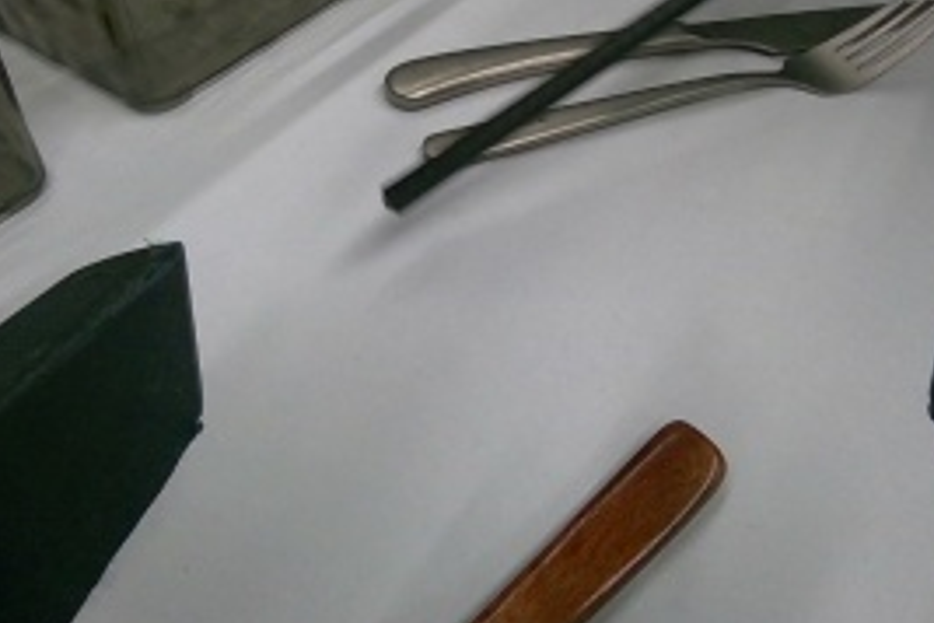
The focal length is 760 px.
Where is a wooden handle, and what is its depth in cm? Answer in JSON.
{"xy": [634, 516], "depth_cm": 14.5}
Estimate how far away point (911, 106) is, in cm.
25.8
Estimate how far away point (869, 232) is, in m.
0.21
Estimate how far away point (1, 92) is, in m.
0.17
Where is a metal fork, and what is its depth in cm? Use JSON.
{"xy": [848, 61], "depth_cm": 26.8}
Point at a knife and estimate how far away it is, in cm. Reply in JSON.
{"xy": [432, 78], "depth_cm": 23.6}
